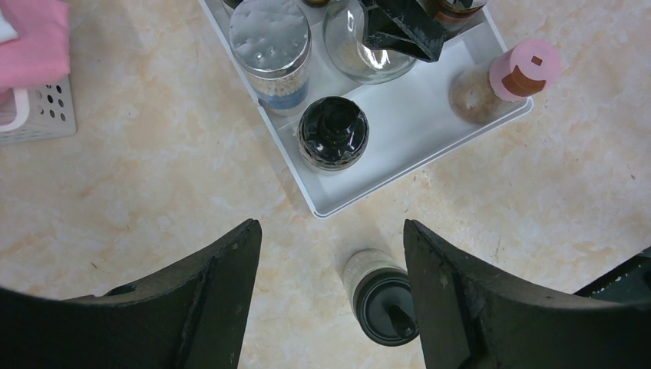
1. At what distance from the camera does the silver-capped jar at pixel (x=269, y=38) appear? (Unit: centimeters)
22.9 centimeters
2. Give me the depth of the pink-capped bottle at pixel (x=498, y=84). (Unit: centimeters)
30.6 centimeters
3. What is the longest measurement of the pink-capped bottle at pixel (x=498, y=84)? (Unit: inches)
4.5 inches
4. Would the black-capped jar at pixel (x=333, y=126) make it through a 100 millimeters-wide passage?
Yes
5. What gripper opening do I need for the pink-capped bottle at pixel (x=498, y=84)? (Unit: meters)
0.047 meters
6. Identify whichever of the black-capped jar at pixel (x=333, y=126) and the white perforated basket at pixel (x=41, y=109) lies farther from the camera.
The white perforated basket
